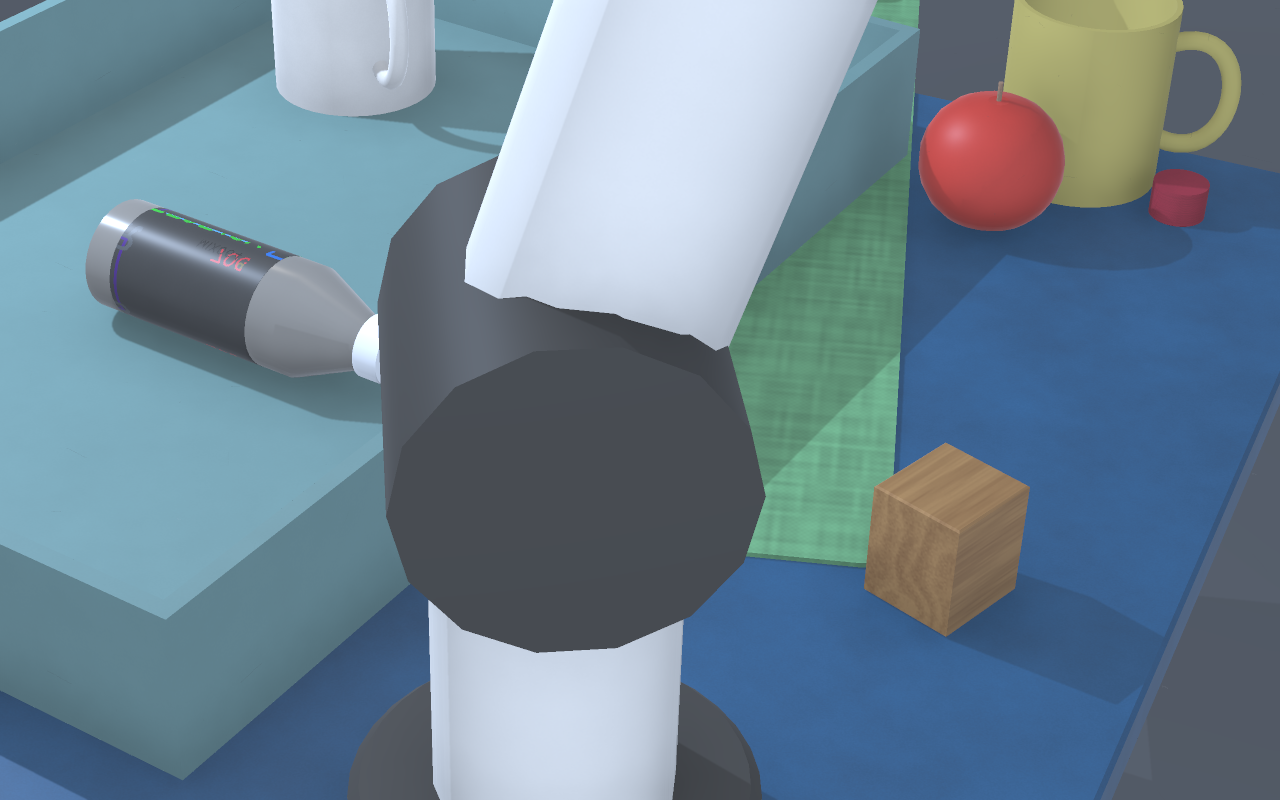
<question>What depth would a depth sensor at the camera report for the block at x=945, y=538? Use a full sentence.</question>
<answer>The block at x=945, y=538 lies at roughly 91.4 centimeters from the camera.</answer>
<question>Let me know the depth of the spot at x=576, y=634. Use a full sentence.</question>
<answer>The depth of the spot at x=576, y=634 is 70.2 centimeters.</answer>
<question>Relative to the spot at x=126, y=534, how far back does the cap at x=1179, y=197 sit? Use a full sentence.</question>
<answer>The front-to-back separation from the spot at x=126, y=534 back to the cap at x=1179, y=197 is 24.9 centimeters.</answer>
<question>Between the spot at x=954, y=299 and the spot at x=784, y=70, which is at greater depth? Use a full sentence.</question>
<answer>Of the spot at x=954, y=299 and the spot at x=784, y=70, the one farther from the camera is the spot at x=954, y=299.</answer>
<question>The spot at x=305, y=474 and the mug at x=1111, y=88: which one is nearer to the camera? Use a full sentence.</question>
<answer>Looking at the spot at x=305, y=474 and the mug at x=1111, y=88, what sits nearer the lens is the spot at x=305, y=474.</answer>
